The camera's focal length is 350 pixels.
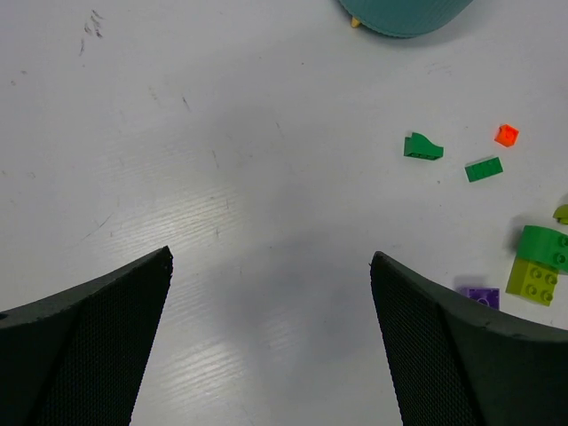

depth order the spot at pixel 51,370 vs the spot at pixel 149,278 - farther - The spot at pixel 149,278
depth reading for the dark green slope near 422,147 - 32.0 cm
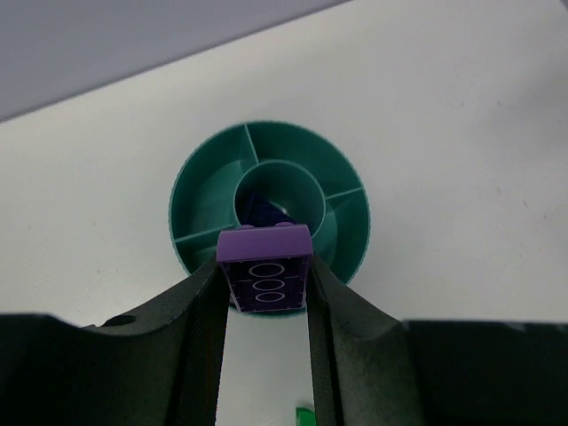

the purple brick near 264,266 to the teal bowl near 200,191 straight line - 19.0 cm
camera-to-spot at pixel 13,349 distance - 3.3 cm
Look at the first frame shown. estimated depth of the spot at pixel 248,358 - 30.0 cm
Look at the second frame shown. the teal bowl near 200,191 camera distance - 30.2 cm
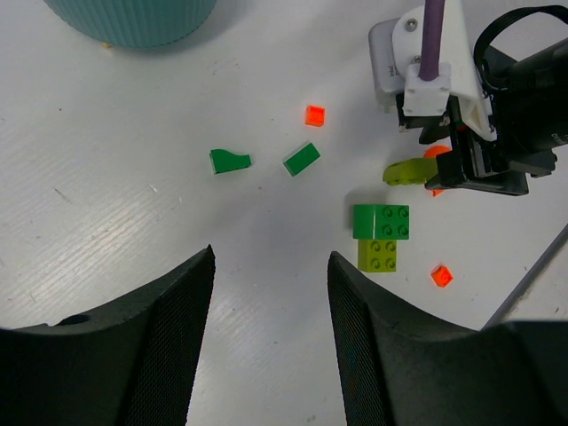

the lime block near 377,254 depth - 32.6 cm
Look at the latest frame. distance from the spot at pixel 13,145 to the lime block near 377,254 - 31.5 cm
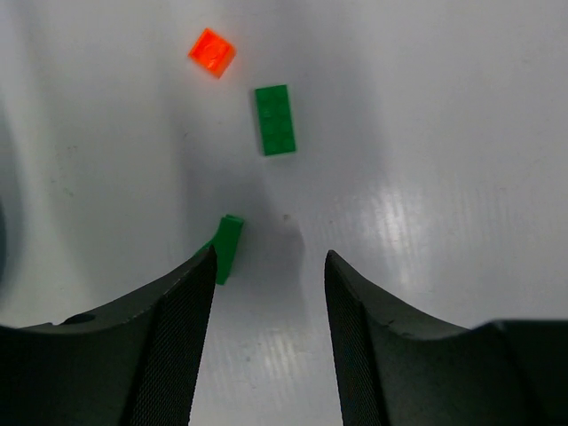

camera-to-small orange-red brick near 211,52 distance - 15.9 cm
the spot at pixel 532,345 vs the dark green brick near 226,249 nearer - The spot at pixel 532,345
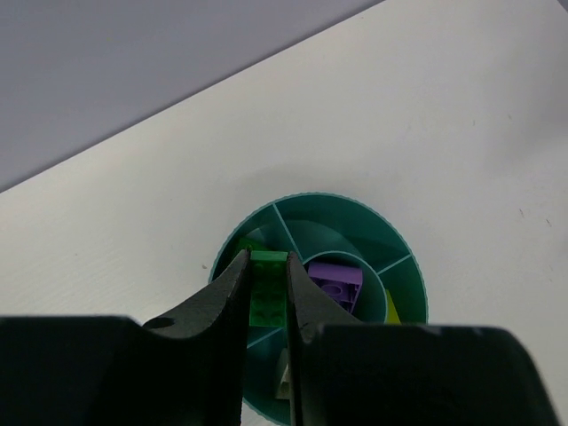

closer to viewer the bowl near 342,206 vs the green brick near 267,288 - The green brick
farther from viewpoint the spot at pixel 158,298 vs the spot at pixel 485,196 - The spot at pixel 485,196
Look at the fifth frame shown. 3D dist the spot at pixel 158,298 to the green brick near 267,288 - 18.2 cm
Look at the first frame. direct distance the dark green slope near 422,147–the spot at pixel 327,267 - 14.2 cm
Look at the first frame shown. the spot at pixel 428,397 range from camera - 9.0 cm
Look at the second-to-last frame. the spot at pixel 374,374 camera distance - 7.2 cm
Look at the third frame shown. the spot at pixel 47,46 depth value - 27.0 cm
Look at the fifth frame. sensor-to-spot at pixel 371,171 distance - 35.5 cm
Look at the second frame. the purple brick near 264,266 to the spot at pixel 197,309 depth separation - 4.0 cm
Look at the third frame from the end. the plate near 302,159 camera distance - 31.9 cm
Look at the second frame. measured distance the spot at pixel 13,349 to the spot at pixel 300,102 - 38.0 cm
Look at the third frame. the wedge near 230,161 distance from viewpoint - 29.6 cm
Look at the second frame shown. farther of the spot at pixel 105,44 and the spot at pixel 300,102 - The spot at pixel 300,102
